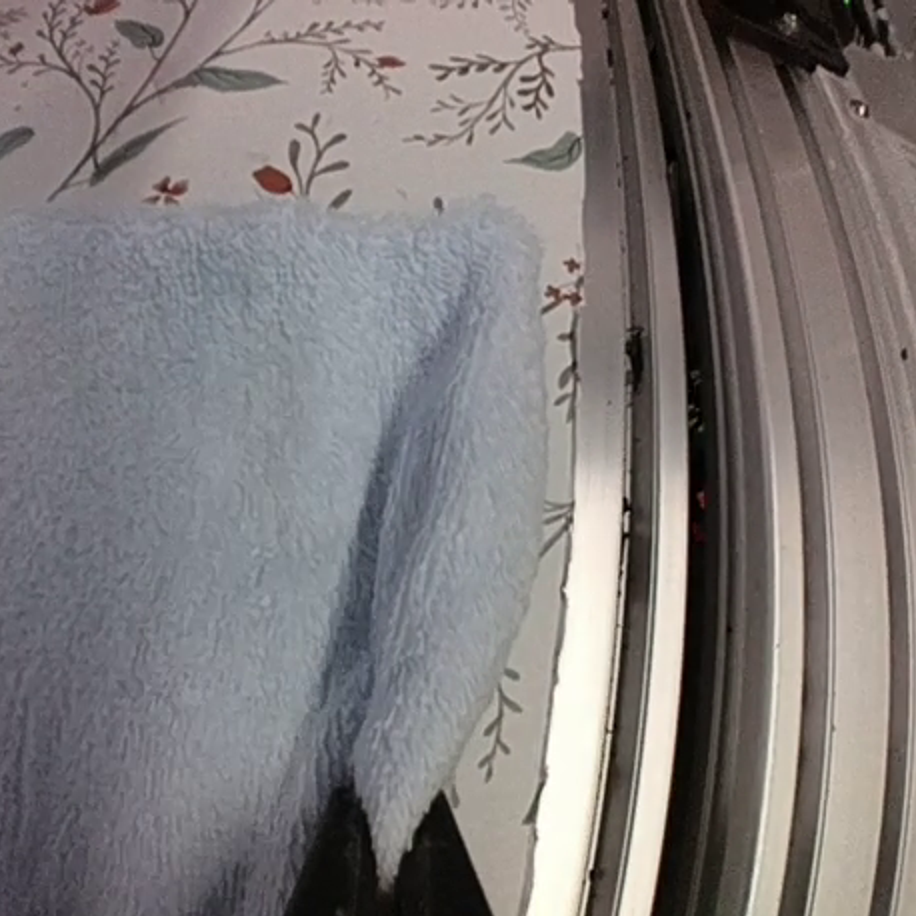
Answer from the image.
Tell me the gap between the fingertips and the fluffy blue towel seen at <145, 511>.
2.7 in.
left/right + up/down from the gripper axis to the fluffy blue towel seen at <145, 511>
Left by 1.7 in and up by 1.2 in.
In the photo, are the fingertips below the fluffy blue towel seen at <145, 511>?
Yes.
